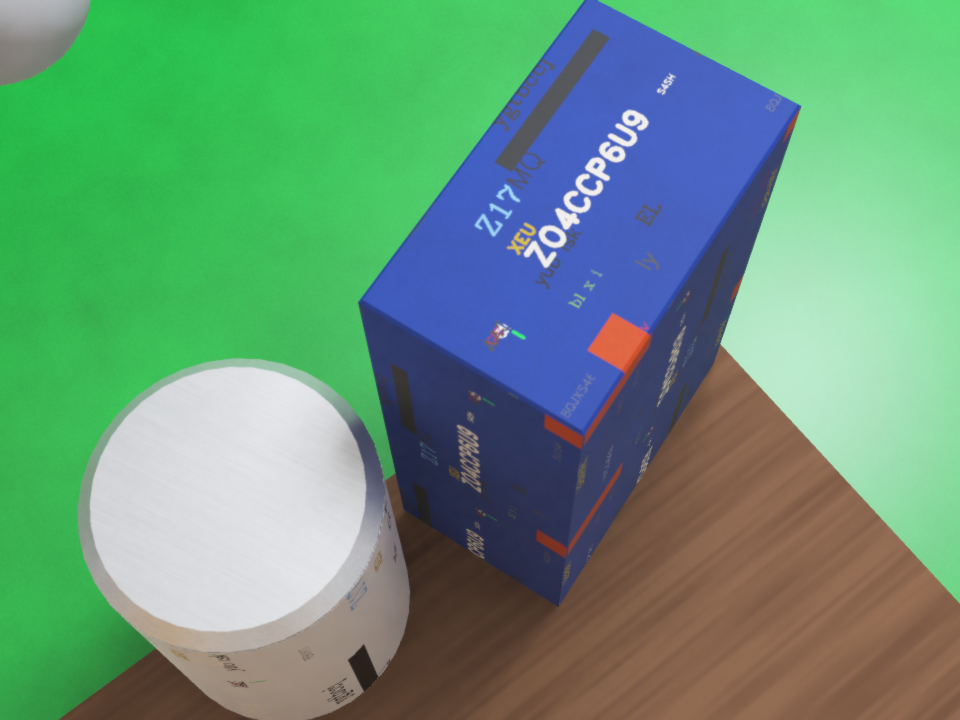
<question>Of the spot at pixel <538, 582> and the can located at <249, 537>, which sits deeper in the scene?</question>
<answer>The spot at pixel <538, 582> is further.</answer>
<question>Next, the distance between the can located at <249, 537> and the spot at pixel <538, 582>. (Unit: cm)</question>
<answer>Somewhere around 11.9cm.</answer>
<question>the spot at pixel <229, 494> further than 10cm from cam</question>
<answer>Yep</answer>
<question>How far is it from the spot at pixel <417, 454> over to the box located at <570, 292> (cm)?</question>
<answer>It comes to 9.5cm.</answer>
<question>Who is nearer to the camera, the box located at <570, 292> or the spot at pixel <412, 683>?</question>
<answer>The closer one is the box located at <570, 292>.</answer>
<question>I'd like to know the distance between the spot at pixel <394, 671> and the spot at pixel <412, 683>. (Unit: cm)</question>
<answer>The distance is about 0.7cm.</answer>
